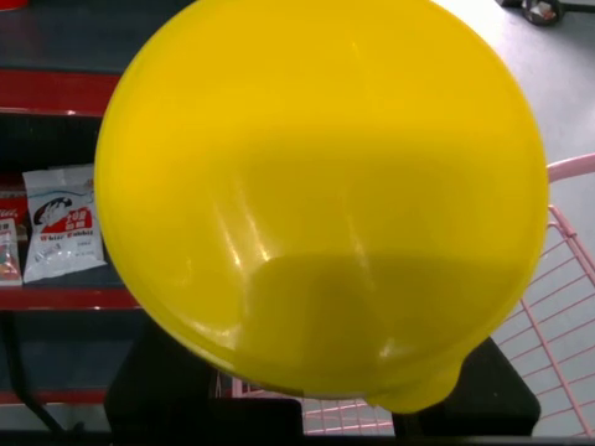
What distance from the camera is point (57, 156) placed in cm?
81.3

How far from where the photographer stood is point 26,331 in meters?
0.990

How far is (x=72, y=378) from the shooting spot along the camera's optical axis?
953mm

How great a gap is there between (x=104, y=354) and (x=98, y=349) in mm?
22

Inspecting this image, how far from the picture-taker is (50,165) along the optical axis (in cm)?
82.7

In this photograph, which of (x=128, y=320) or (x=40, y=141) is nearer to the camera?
(x=40, y=141)

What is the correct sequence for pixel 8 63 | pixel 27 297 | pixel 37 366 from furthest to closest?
pixel 37 366 → pixel 27 297 → pixel 8 63

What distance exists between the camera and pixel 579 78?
2602mm

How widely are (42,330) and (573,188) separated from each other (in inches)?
82.30

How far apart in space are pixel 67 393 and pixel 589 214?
2006 millimetres

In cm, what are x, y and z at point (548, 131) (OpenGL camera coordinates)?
(131.4, 48.1, -227.0)

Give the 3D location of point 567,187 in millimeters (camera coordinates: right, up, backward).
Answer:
(1160, 153, -1871)

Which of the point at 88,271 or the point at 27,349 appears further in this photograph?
the point at 27,349

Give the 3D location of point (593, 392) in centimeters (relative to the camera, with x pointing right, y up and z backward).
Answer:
(88.3, -50.9, -130.7)

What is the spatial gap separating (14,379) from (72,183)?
547 millimetres

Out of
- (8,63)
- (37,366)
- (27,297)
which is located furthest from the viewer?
(37,366)

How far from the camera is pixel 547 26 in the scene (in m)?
2.823

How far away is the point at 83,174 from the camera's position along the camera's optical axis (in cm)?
75.7

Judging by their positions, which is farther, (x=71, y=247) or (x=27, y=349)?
(x=27, y=349)

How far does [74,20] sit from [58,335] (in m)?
0.844

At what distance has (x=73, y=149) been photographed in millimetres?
806

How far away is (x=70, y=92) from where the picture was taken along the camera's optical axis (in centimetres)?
37.7

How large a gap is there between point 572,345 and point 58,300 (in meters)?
1.494
